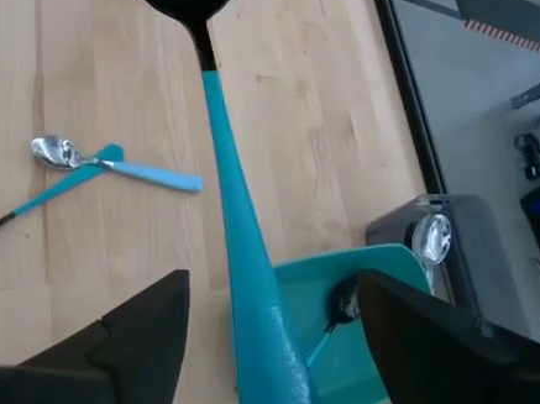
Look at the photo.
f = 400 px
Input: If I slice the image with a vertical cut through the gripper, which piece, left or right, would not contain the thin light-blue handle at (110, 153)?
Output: right
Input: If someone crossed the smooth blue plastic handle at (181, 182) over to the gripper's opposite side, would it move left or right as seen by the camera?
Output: right
